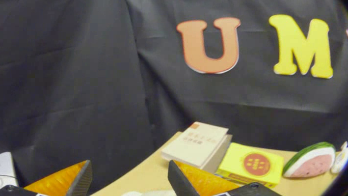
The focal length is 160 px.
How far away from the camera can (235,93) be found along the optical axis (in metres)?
0.762

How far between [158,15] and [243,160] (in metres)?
0.950

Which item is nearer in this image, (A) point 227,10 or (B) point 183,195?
(B) point 183,195

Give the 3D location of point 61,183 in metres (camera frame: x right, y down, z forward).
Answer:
(-0.076, 0.075, 0.077)

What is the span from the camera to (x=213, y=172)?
47.0 centimetres

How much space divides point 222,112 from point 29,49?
1054mm

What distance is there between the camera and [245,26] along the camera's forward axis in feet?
2.086

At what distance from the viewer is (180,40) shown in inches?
32.60

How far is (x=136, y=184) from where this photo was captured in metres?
0.497

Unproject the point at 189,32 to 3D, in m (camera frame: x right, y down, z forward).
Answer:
(0.102, -0.397, 0.783)

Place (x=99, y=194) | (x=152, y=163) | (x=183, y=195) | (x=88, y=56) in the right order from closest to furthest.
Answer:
(x=183, y=195) → (x=99, y=194) → (x=152, y=163) → (x=88, y=56)

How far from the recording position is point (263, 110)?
2.310 feet

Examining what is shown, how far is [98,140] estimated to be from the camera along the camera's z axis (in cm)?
80.8

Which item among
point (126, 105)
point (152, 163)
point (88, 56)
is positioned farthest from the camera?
point (126, 105)

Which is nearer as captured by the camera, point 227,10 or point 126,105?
point 227,10

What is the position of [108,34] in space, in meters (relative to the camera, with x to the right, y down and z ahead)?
(-0.356, -0.421, 0.783)

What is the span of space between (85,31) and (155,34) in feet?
1.347

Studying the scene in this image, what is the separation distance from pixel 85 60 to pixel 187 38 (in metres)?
0.563

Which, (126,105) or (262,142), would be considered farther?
(126,105)

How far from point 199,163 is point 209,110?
42.3 centimetres

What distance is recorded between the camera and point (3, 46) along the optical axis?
1.194ft

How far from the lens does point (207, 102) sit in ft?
2.775

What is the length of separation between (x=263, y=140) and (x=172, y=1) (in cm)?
101.8
